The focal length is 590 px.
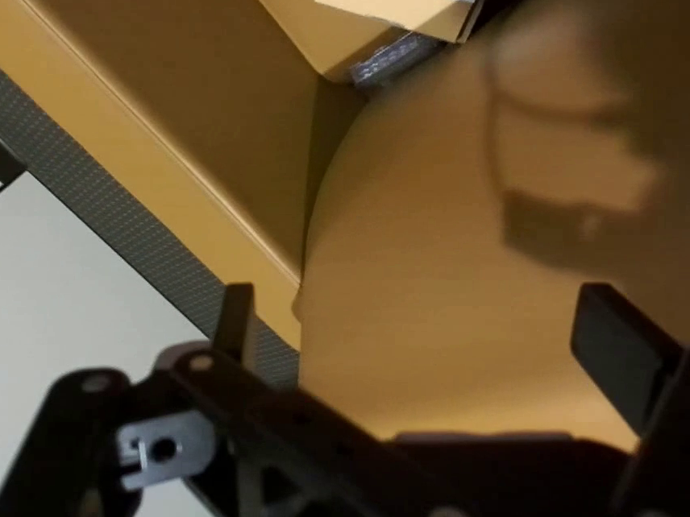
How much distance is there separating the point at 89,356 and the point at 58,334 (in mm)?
113

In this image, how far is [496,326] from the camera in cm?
39.8

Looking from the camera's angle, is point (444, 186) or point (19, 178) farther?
point (19, 178)

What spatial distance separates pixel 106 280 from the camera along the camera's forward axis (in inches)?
72.37

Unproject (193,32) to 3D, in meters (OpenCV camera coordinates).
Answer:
(-0.163, -0.244, 0.626)

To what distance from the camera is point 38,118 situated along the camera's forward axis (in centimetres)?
160.3

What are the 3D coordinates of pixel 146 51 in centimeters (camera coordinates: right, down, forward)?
(-19.6, -20.4, 56.8)

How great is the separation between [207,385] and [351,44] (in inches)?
27.36

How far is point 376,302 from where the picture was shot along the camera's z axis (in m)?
0.497

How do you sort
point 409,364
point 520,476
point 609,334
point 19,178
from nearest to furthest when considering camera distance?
point 520,476 < point 609,334 < point 409,364 < point 19,178

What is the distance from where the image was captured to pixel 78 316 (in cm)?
170.9

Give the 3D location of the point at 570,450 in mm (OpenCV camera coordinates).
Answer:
(36, 31, 98)

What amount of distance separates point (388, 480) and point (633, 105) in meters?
0.403

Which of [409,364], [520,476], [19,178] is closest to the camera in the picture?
[520,476]

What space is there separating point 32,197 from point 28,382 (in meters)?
0.568

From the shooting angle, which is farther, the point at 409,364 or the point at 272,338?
the point at 272,338

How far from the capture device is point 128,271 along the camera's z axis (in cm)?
190.7

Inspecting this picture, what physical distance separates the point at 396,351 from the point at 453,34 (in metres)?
0.386

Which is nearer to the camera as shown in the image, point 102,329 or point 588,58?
point 588,58

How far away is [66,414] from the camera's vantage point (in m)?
0.096

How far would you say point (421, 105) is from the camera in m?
0.611

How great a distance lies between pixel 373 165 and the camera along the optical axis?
0.608m

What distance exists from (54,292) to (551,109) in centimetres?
158.6
